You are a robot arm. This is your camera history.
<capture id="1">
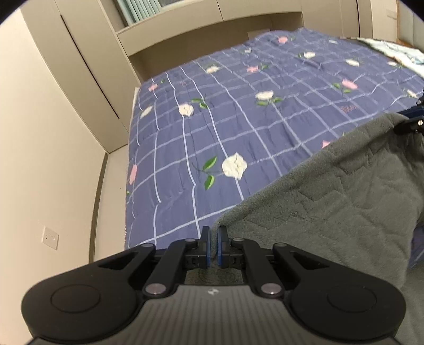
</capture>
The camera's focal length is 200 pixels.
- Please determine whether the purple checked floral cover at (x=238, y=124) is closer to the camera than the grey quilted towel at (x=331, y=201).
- no
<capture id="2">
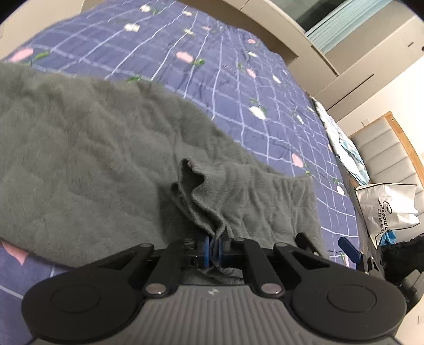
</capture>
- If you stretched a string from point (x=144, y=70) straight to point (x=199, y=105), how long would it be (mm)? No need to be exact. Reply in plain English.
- Taking depth into account, point (x=144, y=70) and point (x=199, y=105) are 115mm apart.
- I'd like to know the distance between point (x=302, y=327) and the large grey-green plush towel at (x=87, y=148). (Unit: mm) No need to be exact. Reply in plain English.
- A string stretched from point (x=302, y=327) to the large grey-green plush towel at (x=87, y=148) would measure 190mm.
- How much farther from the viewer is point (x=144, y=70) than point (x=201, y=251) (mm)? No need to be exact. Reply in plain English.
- How much farther point (x=144, y=70) is than point (x=201, y=251) from the camera: 170mm.
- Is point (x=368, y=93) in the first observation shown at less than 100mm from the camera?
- no
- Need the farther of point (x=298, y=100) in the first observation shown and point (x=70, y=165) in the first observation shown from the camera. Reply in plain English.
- Comparing point (x=70, y=165) in the first observation shown and point (x=298, y=100) in the first observation shown, the more distant object is point (x=70, y=165) in the first observation shown.
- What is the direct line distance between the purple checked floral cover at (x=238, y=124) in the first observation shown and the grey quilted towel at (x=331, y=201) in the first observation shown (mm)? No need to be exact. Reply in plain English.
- The Euclidean distance from the purple checked floral cover at (x=238, y=124) in the first observation shown to the grey quilted towel at (x=331, y=201) in the first observation shown measures 251mm.
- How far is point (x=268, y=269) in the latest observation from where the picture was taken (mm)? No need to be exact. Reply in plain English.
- Point (x=268, y=269) in the latest observation sits 72mm from the camera.
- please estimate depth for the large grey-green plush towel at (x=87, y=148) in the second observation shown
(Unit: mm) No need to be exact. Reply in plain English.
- The estimated depth of the large grey-green plush towel at (x=87, y=148) in the second observation shown from the camera is 149mm.
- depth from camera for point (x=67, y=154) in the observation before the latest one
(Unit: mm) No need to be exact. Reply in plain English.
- Point (x=67, y=154) in the observation before the latest one lies at roughly 965mm from the camera.
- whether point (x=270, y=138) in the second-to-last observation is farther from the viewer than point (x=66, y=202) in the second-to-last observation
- no
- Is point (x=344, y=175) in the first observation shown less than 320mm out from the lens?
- yes
